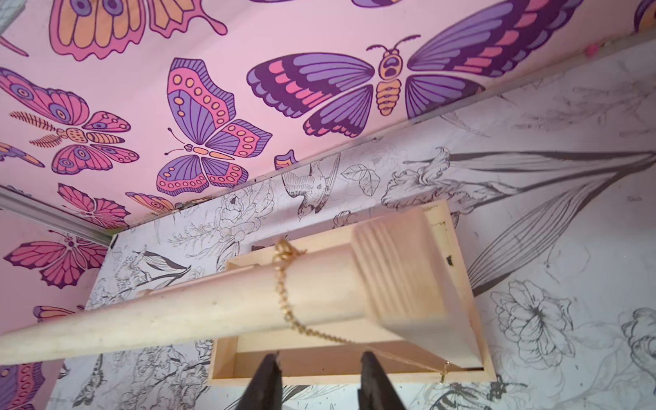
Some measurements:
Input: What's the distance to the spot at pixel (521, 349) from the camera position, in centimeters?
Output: ~23.7 cm.
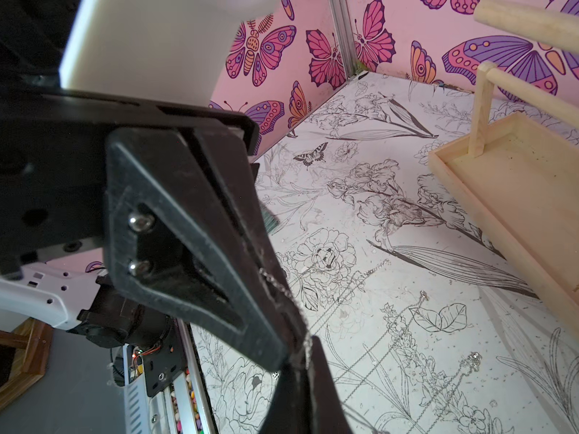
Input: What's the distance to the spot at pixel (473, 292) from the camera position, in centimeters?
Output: ~30.2 cm.
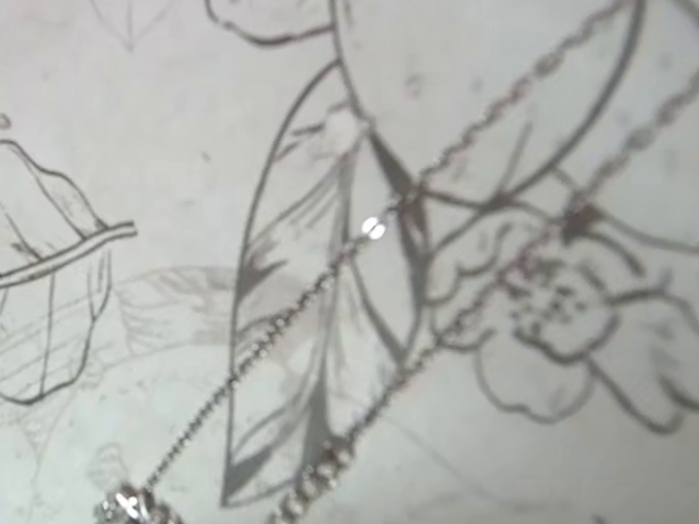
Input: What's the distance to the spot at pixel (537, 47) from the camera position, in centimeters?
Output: ~7.3 cm.
